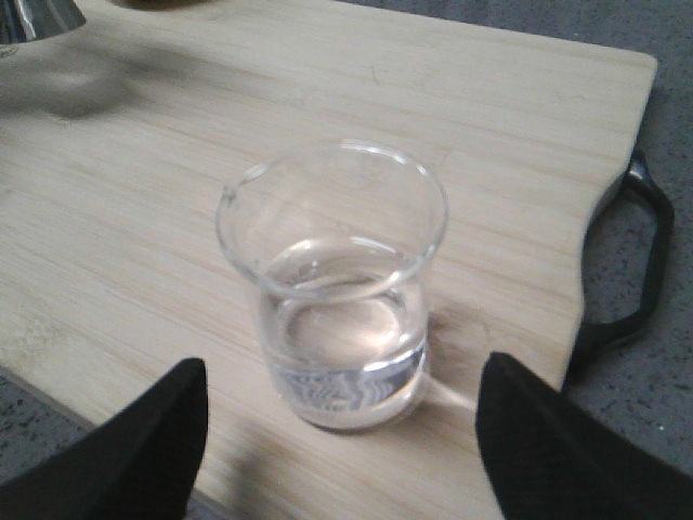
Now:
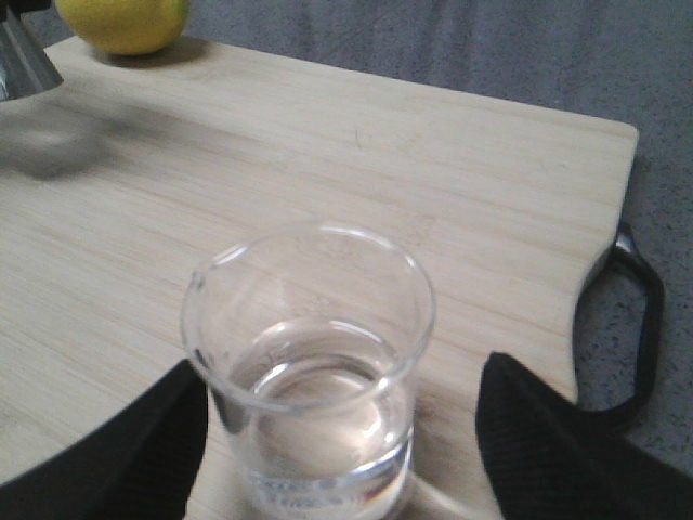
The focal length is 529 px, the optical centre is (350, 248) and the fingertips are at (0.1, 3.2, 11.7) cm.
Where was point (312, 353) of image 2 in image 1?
[334, 270]
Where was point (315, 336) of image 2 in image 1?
[337, 252]
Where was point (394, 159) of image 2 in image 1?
[411, 94]
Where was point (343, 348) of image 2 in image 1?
[362, 265]
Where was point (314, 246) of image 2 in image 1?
[334, 166]
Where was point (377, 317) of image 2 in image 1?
[392, 230]
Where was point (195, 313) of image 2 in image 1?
[228, 225]
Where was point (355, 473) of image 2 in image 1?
[373, 369]
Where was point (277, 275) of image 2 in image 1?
[302, 193]
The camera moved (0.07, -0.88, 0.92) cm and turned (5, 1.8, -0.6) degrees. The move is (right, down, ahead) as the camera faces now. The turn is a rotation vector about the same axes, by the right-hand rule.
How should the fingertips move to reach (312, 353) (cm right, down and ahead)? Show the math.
Match in image 1: (334, 270)
Lens distortion: small
Corrected for the turn = (334, 270) rotated by (-5, -1.8, 0.6) degrees = (317, 316)
Disparity in y = 316 - 353 = -37 px
Pixels from centre = 316 - 248 = 68 px
Depth = (focal length · move down - pixels from centre · move ahead) / disparity = (529 · (-0.88) - 68 · 0.92) / (-37) = (-465.52 - 62.56) / (-37) = -528.08 / (-37) = 14.3 cm
Right of the camera = (x - centre x) · depth / focal length = (312 - 350) · 14.3 / 529 = -1.0 cm
Down from the camera = (y - centre y) · depth / focal length = (353 - 248) · 14.3 / 529 = 2.8 cm
From the fingertips = (right, down, depth) - fingertips = (-1.0, 2.8, 14.3) - (0.1, 3.2, 11.7) = (-1.1, -0.4, 2.6) cm
Is that point where the fingertips would close? no
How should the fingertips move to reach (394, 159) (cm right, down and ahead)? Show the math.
Match in image 1: (411, 94)
Lens distortion: small
Corrected for the turn = (411, 94) rotated by (-5, -1.8, 0.6) degrees = (394, 144)
Disparity in y = 144 - 159 = -15 px
Pixels from centre = 144 - 248 = -104 px
Depth = (focal length · move down - pixels from centre · move ahead) / disparity = (529 · (-0.88) - (-104) · 0.92) / (-15) = (-465.52 - (-95.68)) / (-15) = -369.84 / (-15) = 24.7 cm
Right of the camera = (x - centre x) · depth / focal length = (394 - 350) · 24.7 / 529 = 2.1 cm
Down from the camera = (y - centre y) · depth / focal length = (159 - 248) · 24.7 / 529 = -4.2 cm
From the fingertips = (right, down, depth) - fingertips = (2.1, -4.2, 24.7) - (0.1, 3.2, 11.7) = (2.0, -7.4, 13.0) cm
Is that point where the fingertips would close? no
